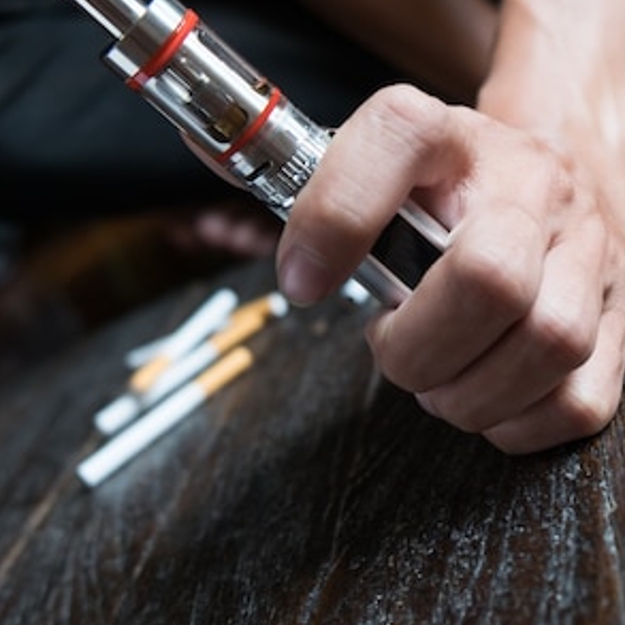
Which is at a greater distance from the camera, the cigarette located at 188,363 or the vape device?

cigarette

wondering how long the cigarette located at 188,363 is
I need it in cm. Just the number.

7.9

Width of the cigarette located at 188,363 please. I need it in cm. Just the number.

0.7

